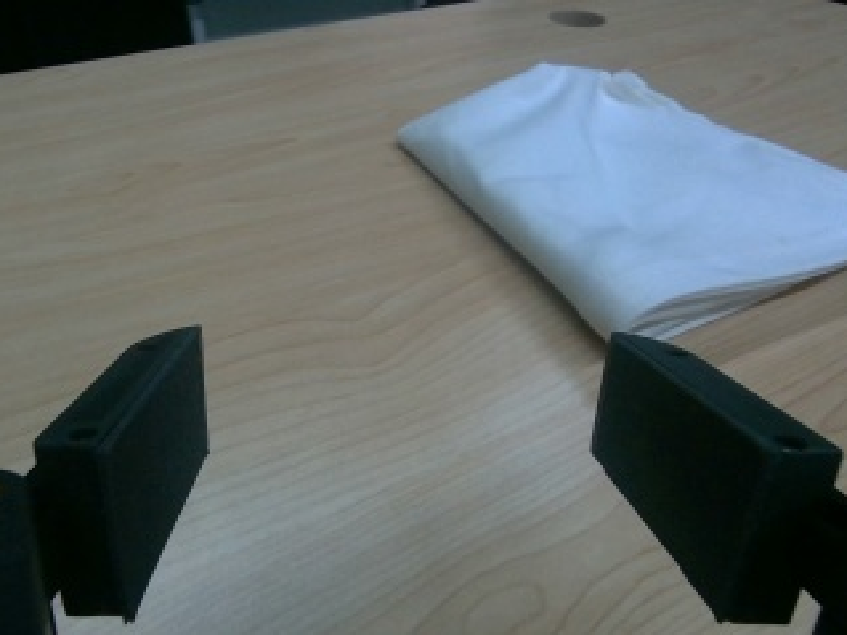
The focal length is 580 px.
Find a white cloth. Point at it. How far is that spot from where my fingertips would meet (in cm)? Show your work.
Where the fingertips would meet: pixel (397, 352), depth ≈ 11.2 cm
White cloth: pixel (670, 219), depth ≈ 24.7 cm
Ahead = object depth − fingertip depth = 24.7 − 11.2 = 13.5 cm
Right of the fingertips ≈ 13.1 cm
Down from the fingertips ≈ -5.0 cm
Straight-line distance = √(ahead² + right² + down²) = √(13.5² + 13.1² + (-5.0)²) = 19.5 cm
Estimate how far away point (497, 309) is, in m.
0.240
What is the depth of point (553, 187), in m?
0.258
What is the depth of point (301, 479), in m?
0.183
